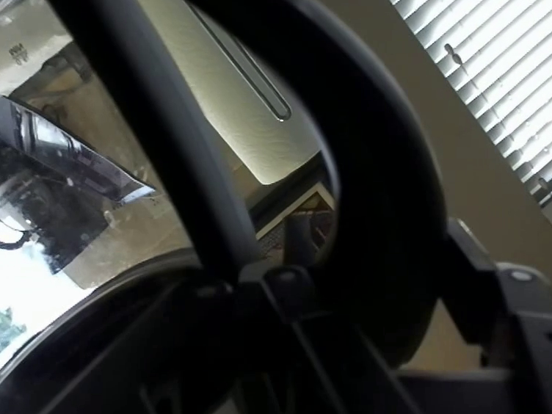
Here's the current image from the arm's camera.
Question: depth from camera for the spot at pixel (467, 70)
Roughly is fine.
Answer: Its depth is about 138cm.

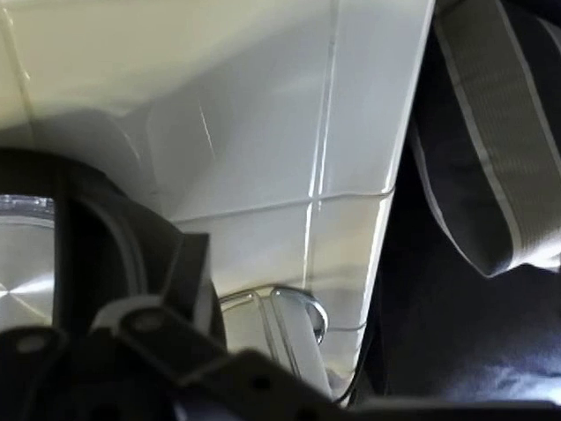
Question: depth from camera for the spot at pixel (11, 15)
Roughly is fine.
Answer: Its depth is about 28cm.

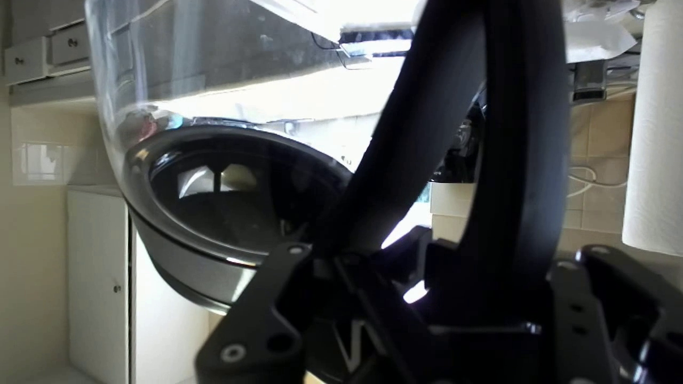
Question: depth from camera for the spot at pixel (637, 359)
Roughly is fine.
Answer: Its depth is about 10cm.

